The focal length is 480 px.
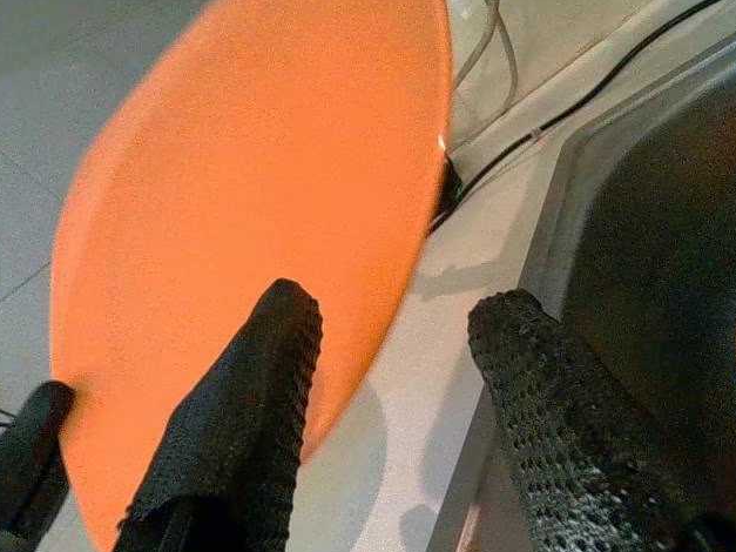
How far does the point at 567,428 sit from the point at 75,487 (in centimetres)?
18.9

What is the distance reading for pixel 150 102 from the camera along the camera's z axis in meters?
0.255

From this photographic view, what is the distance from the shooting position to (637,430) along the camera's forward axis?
6.2 centimetres

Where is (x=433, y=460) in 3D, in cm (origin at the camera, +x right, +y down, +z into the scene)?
(3.3, 9.5, 24.0)

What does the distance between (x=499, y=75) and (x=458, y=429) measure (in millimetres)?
358

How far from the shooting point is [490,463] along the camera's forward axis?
8.08 inches

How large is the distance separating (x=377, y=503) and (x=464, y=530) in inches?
2.80

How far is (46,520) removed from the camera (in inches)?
7.61

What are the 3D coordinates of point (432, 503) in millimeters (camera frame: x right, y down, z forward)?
(30, 106, 219)

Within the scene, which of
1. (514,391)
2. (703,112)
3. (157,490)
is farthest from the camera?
(703,112)

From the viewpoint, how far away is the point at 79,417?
201mm

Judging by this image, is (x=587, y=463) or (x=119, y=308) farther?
(x=119, y=308)

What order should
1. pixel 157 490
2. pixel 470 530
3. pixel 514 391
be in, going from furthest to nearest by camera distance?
1. pixel 470 530
2. pixel 514 391
3. pixel 157 490

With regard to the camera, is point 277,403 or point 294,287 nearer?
point 277,403

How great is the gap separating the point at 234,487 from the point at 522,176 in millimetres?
417

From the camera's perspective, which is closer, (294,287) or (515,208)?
(294,287)

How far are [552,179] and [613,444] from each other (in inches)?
13.54

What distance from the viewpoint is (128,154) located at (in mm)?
256

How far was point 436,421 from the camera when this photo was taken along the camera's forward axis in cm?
26.3

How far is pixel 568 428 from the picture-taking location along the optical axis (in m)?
0.066

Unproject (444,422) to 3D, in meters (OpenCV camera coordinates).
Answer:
(0.041, 0.080, 0.256)

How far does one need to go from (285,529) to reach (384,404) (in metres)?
0.257

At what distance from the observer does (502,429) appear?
8.6 centimetres
